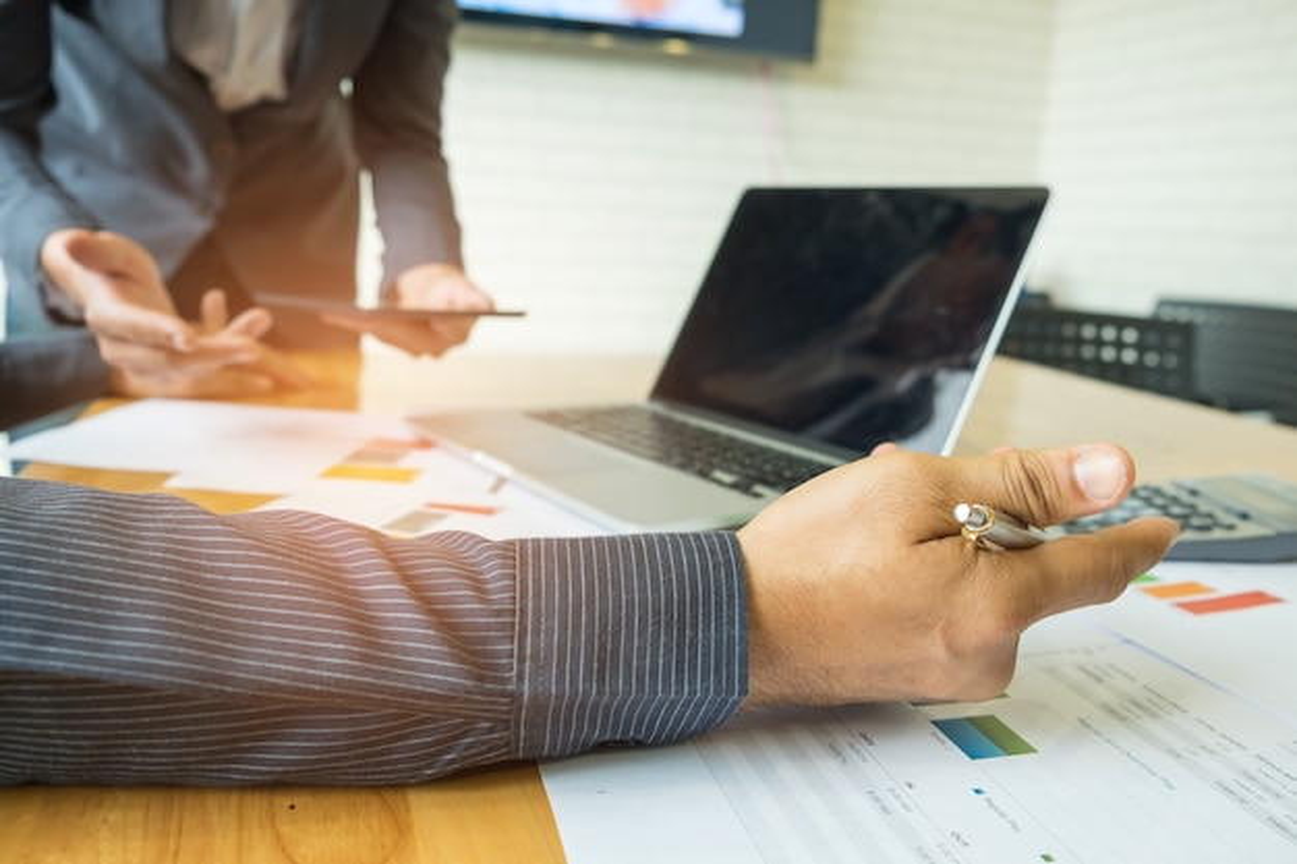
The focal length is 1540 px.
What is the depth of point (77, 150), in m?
1.294
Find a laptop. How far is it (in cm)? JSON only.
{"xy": [784, 361], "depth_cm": 104.7}
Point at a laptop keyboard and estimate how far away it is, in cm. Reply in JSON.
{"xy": [688, 448], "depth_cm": 99.0}
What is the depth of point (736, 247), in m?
1.146
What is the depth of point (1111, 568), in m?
0.668
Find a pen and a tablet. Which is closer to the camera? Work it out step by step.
Pen: at (995, 529), depth ≈ 64.7 cm
Tablet: at (376, 309), depth ≈ 103.7 cm
Comparison: 64.7 < 103.7
Closer: pen
